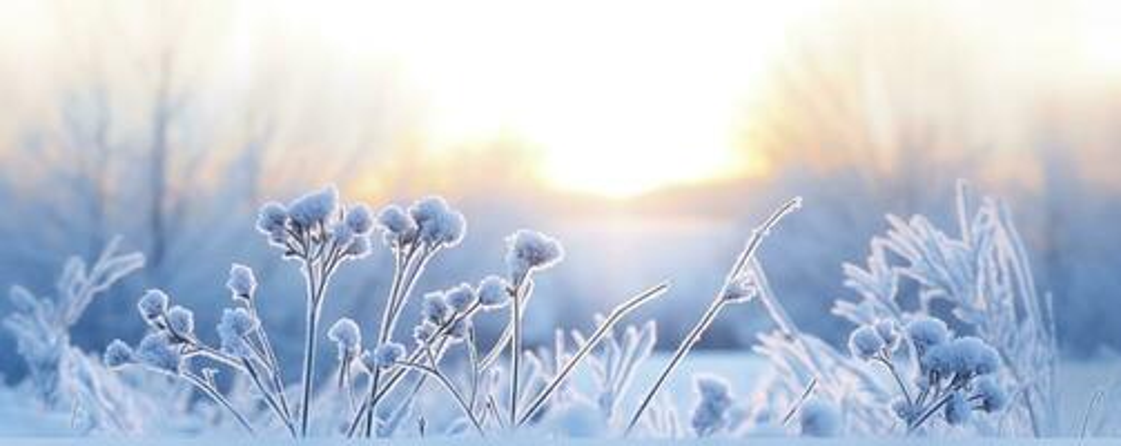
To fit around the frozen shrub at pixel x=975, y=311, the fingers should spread 5 inches.
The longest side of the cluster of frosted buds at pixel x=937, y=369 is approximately 2 inches.
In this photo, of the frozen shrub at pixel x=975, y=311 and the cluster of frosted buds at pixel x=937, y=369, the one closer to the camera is the cluster of frosted buds.
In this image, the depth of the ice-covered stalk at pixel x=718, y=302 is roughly 25 inches.
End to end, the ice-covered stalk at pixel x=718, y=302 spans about 4 inches.
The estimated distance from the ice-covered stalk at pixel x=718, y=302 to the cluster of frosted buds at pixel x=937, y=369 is 3 inches.
